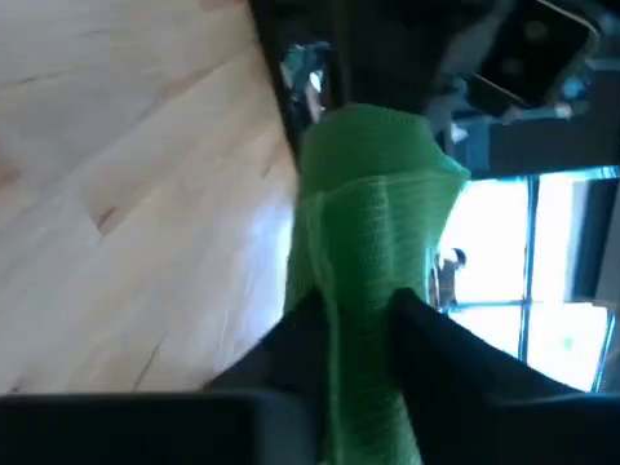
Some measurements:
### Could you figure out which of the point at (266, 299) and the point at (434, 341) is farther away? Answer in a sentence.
The point at (266, 299) lies farther out.

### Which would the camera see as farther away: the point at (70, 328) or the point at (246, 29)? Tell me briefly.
Probably the point at (246, 29).

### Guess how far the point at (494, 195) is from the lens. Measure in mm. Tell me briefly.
About 3392 millimeters.

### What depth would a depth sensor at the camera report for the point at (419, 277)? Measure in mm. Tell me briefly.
Close to 107 millimeters.

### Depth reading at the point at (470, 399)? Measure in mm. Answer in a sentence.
It's about 60 millimeters away.

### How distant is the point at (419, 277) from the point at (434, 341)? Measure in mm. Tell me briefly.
roughly 34 millimeters

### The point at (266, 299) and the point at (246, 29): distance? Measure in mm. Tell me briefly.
Best guess: 305 millimeters.

